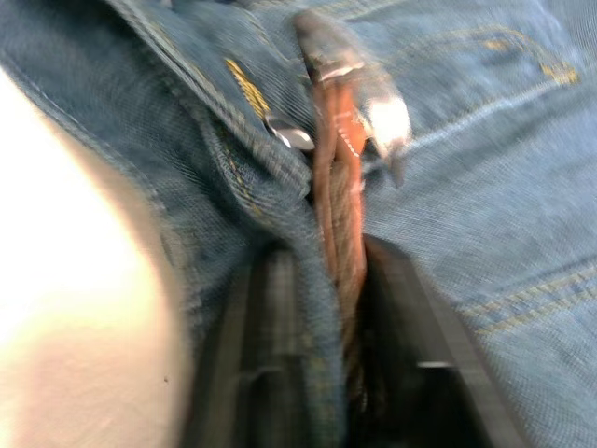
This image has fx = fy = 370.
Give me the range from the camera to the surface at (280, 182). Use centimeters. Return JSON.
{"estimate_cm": 8.5}

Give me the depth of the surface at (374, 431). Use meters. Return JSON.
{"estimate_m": 0.067}

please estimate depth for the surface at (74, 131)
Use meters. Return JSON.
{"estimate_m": 0.105}

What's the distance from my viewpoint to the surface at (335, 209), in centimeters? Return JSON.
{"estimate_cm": 8.3}

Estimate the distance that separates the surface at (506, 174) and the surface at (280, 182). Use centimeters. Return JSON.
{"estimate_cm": 8.8}

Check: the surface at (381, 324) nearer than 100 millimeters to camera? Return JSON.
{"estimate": true}

